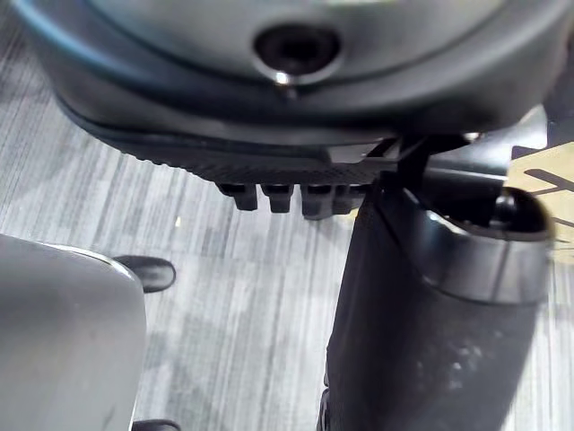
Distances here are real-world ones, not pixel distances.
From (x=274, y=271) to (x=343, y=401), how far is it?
0.558 m

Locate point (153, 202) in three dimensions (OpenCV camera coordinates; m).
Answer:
(-0.320, -0.061, 0.591)

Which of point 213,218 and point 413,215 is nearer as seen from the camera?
point 413,215

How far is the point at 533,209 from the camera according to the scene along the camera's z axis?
0.183ft

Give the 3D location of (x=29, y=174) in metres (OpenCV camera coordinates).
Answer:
(-0.568, -0.117, 0.559)

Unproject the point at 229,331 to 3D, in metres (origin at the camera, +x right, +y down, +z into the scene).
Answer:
(-0.152, 0.221, 0.584)

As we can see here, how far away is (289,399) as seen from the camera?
23.60 inches

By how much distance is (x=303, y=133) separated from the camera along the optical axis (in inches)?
2.14

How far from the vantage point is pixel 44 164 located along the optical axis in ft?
1.863

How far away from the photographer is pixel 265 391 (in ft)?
1.926

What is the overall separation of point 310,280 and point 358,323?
0.586m

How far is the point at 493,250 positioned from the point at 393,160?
0.097ft

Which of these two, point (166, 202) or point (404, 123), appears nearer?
point (404, 123)

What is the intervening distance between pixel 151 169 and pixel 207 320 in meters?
0.356

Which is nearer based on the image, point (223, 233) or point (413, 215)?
point (413, 215)

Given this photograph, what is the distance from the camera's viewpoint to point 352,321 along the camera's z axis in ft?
0.230

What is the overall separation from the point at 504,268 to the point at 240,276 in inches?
23.28

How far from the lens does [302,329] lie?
626mm

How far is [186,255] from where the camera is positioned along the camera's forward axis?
0.584m

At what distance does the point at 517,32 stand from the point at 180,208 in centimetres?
63.2

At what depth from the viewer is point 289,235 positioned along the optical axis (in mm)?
645
